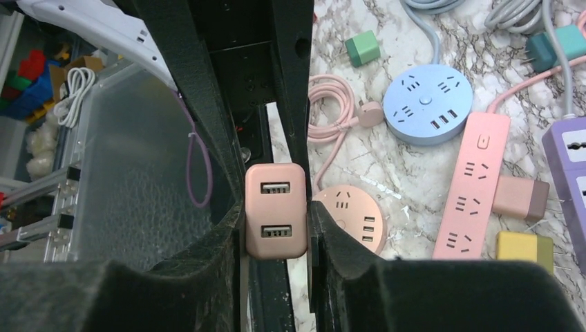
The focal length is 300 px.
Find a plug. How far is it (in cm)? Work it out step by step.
Pixel: (275, 204)
Edges: (274, 164), (277, 258)
Span in the image = √((277 - 274)² + (258 - 164)²) = 94 px
Physical span ≈ 3.9 cm
Depth = focal length × physical span / span in the image = 300 × 3.9 / 94 = 12.4 cm
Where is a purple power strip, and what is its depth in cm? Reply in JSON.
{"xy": [564, 137], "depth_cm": 31.0}
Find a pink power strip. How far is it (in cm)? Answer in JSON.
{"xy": [473, 188], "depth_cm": 33.3}
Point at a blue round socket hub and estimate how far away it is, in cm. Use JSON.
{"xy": [428, 96], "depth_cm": 38.6}
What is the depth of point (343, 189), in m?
0.40
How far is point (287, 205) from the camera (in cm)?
12.4
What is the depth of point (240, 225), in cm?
10.6
